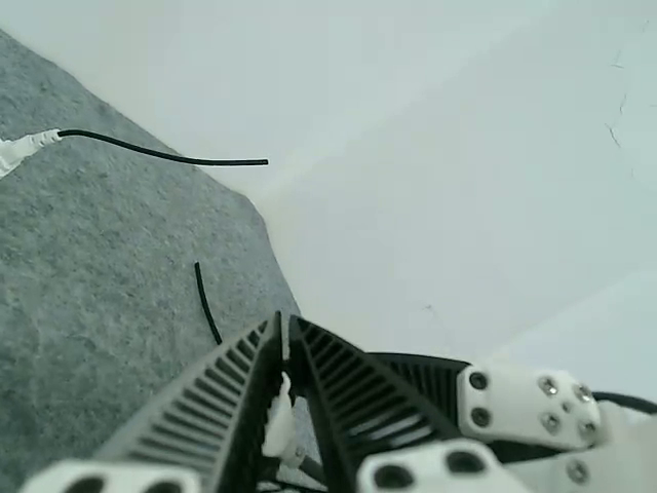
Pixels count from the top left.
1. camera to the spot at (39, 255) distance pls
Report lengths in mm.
About 219 mm.
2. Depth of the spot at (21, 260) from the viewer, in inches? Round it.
About 8 in.
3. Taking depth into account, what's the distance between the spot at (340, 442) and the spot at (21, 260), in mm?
About 187 mm.
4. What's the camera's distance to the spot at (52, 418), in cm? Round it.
About 20 cm.
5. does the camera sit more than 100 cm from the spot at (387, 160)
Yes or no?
No.
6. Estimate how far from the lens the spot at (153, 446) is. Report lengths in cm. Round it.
About 8 cm.
